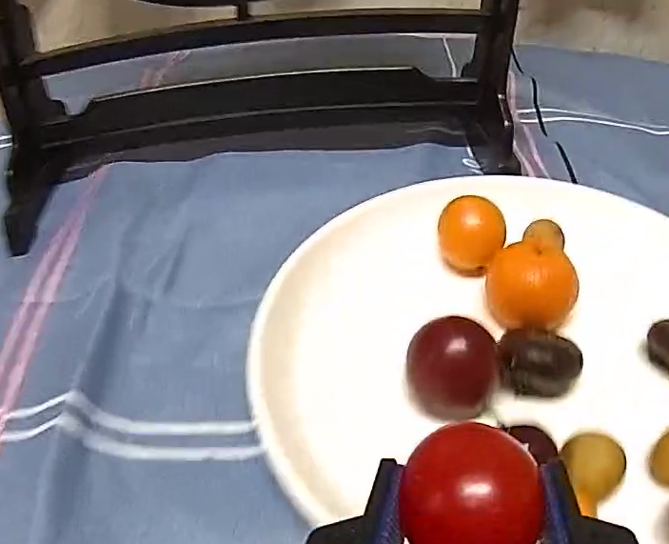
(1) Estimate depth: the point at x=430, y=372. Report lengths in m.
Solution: 0.22
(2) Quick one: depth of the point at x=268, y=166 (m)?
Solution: 0.41
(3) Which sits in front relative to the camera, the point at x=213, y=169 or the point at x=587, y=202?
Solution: point at x=587, y=202
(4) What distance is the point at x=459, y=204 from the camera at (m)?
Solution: 0.29
